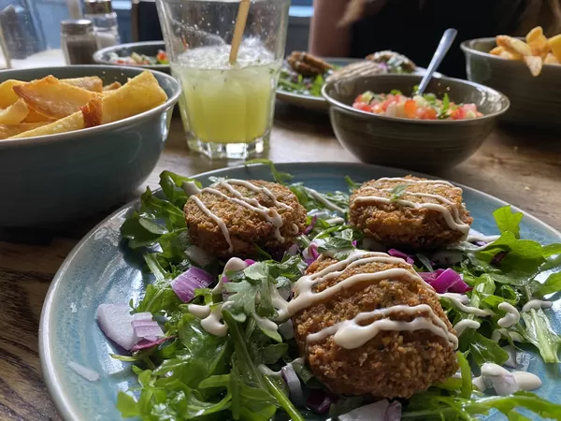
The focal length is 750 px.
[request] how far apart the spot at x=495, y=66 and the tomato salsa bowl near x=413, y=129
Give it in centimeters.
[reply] 13.8 centimeters.
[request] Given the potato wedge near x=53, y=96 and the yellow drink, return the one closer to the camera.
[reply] The potato wedge.
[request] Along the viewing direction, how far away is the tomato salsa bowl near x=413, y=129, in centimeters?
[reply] 48.2 centimeters.
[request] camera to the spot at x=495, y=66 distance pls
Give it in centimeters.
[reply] 57.8 centimeters.
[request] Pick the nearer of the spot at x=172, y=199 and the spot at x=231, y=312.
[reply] The spot at x=231, y=312.
